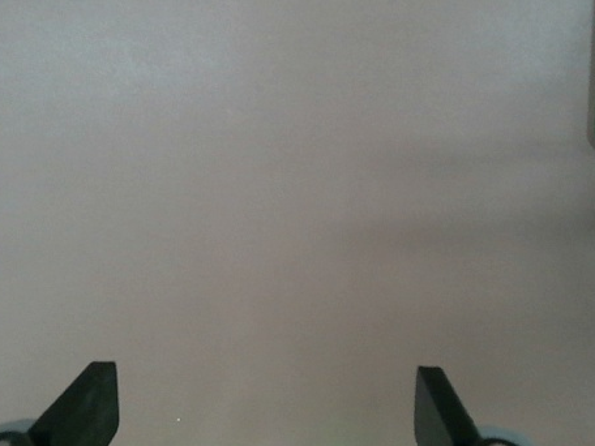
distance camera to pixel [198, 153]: 63.0 centimeters
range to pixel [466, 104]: 61.7 centimeters
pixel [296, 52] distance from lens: 60.1 centimeters
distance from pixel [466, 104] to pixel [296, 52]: 21.8 centimeters
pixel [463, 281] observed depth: 67.2 centimeters
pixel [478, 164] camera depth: 63.5 centimeters
